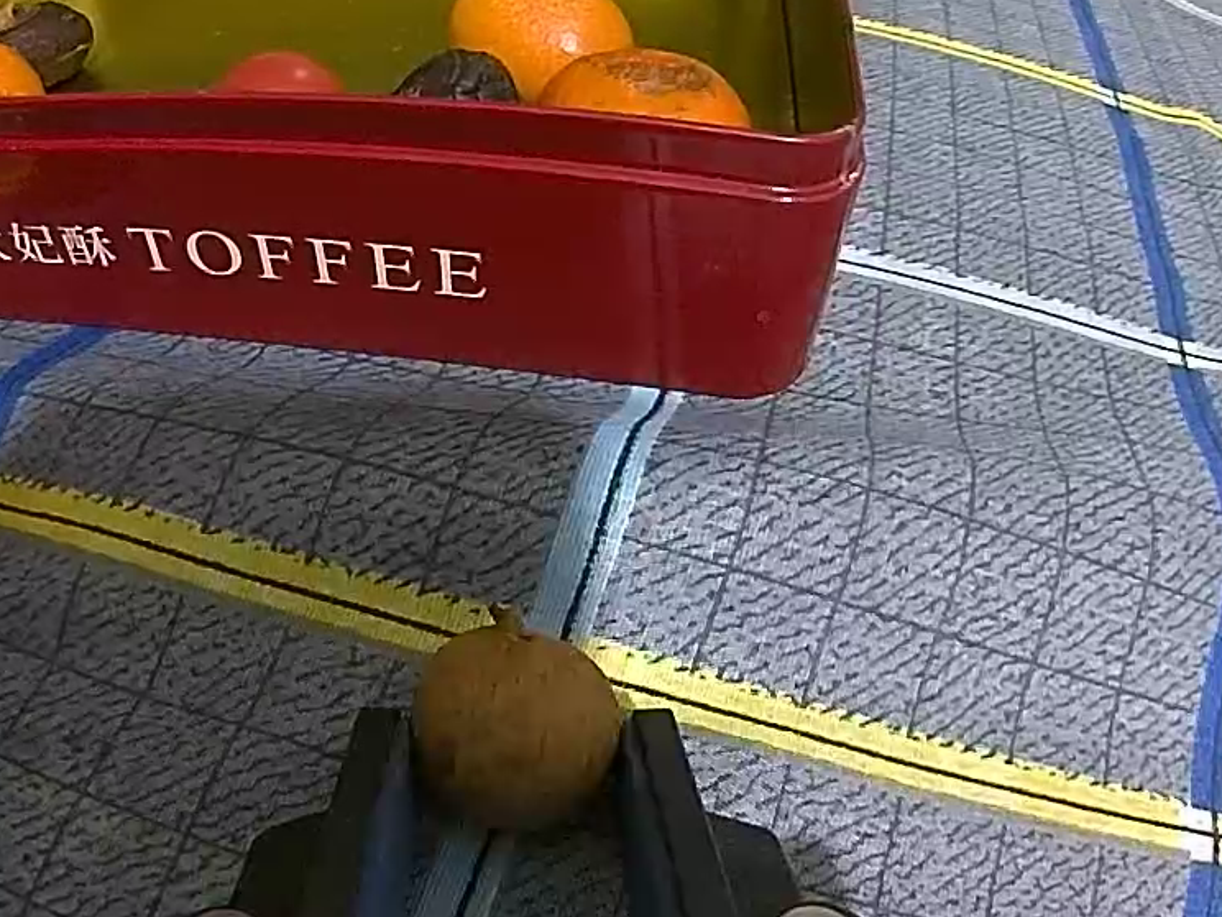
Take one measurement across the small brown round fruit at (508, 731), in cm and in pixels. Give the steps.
True span ≈ 2.4 cm
Edges: (463, 817), (558, 638)
Span in the image = √((558 − 463)² + (817 − 638)²) = 203 px
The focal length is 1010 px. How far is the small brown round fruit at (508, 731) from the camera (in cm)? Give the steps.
Distance from the camera = focal length × true span / span in the image = 1010 × 2.4 / 203 = 11.9 cm
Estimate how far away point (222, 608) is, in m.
0.141
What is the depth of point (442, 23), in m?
0.245
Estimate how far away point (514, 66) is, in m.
0.192
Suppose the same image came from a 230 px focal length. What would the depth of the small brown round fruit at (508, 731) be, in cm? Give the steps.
Distance from the camera = focal length × true span / span in the image = 230 × 2.4 / 203 = 2.7 cm
